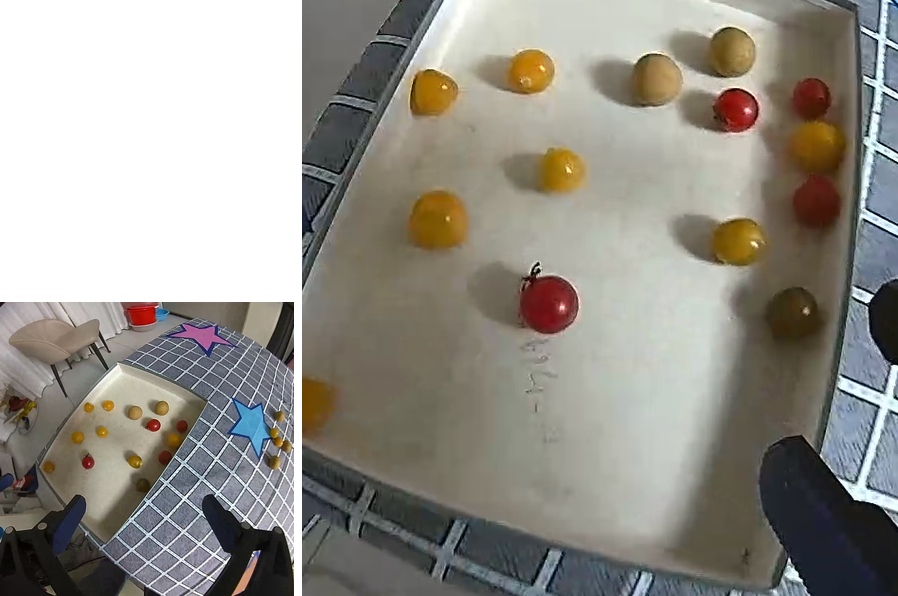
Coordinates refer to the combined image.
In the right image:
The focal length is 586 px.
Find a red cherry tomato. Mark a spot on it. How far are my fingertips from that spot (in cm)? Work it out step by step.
Where the fingertips would meet: pixel (517, 423), depth ≈ 13.1 cm
Red cherry tomato: pixel (549, 302), depth ≈ 22.3 cm
Ahead = object depth − fingertip depth = 22.3 − 13.1 = 9.2 cm
Right of the fingertips ≈ 1.2 cm
Down from the fingertips ≈ -2.3 cm
Distance = √(ahead² + right² + down²) = √(9.2² + 1.2² + (-2.3)²) = 9.6 cm
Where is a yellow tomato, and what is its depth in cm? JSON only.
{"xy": [302, 402], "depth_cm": 21.8}
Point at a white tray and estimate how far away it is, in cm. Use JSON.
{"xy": [845, 155], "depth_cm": 23.9}
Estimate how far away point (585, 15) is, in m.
0.29
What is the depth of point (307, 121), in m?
0.93
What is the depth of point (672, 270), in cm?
24.6
